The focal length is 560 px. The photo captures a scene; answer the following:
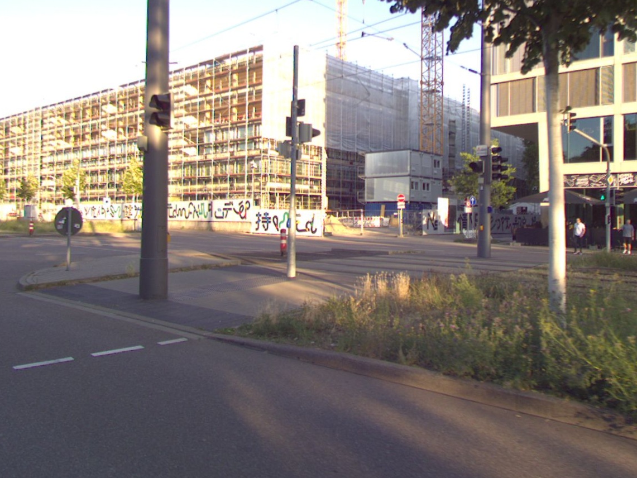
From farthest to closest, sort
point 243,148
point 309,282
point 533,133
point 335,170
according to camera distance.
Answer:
point 335,170
point 243,148
point 533,133
point 309,282

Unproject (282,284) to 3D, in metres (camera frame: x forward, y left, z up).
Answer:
(10.46, 0.67, -0.81)

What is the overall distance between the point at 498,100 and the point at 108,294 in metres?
36.9

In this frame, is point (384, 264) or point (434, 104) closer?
point (384, 264)

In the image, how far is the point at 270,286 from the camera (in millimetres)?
10178

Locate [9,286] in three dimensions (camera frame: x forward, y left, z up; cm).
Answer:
(1091, 591, -87)

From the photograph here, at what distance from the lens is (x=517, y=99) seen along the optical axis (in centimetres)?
3950

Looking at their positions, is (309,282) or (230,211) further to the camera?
(230,211)

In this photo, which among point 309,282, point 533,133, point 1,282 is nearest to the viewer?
point 309,282

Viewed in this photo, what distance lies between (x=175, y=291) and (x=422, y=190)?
54989mm

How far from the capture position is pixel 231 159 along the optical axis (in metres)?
65.4

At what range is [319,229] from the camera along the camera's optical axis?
143 ft

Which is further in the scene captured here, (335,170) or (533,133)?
(335,170)

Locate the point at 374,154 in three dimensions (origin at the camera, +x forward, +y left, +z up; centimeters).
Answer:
(6338, -651, 948)

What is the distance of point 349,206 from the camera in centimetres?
7684

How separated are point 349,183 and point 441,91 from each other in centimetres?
1682

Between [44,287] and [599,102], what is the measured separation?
3603 cm

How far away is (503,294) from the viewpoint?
8.33m

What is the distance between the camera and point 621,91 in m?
35.0

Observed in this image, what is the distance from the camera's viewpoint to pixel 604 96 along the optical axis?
1404 inches

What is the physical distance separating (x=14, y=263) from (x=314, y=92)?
185 ft

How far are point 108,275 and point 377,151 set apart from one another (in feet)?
228

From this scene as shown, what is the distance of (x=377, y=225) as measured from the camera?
2200 inches
